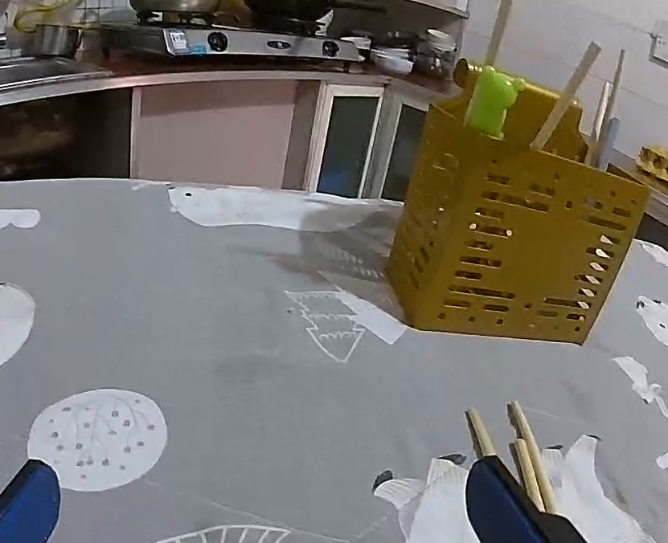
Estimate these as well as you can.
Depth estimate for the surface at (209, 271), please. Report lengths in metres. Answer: 0.311 metres
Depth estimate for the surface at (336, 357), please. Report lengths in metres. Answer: 0.267 metres
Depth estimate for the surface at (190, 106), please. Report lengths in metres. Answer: 1.088 metres
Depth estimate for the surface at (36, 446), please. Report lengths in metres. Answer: 0.169 metres
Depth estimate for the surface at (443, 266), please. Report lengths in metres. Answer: 0.295 metres
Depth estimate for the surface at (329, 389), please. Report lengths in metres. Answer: 0.245 metres
